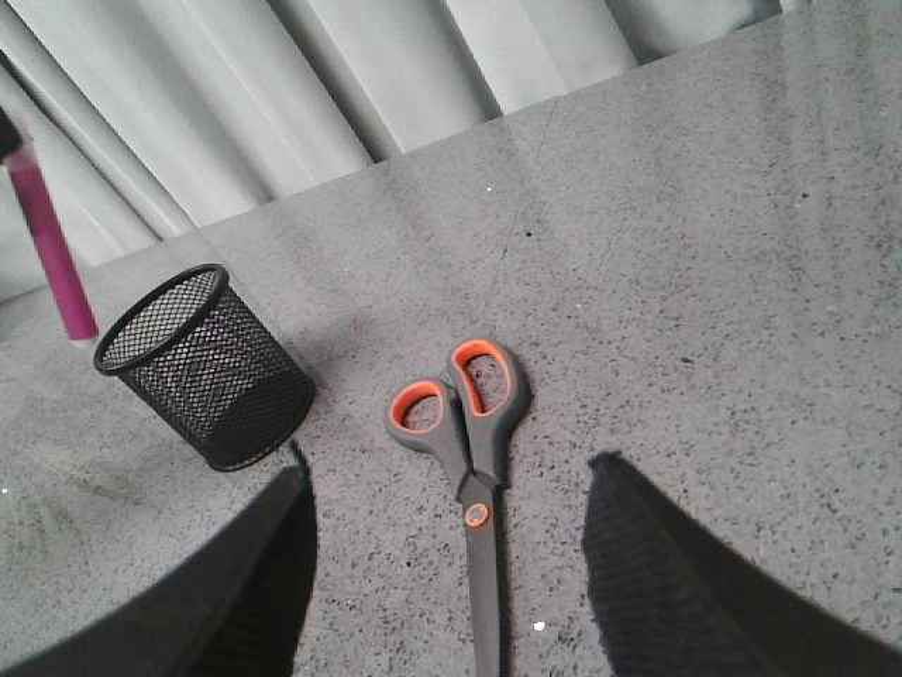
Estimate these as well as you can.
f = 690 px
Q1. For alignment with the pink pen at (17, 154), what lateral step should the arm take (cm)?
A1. left: 21.0

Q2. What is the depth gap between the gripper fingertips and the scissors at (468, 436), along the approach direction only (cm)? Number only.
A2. 19.8

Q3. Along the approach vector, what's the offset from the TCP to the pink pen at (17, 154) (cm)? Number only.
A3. 25.0

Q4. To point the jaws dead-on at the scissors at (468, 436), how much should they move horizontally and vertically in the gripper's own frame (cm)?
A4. right: 0.8, then down: 10.0

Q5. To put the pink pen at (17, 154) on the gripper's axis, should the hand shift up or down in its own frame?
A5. up

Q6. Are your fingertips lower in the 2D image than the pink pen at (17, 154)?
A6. yes

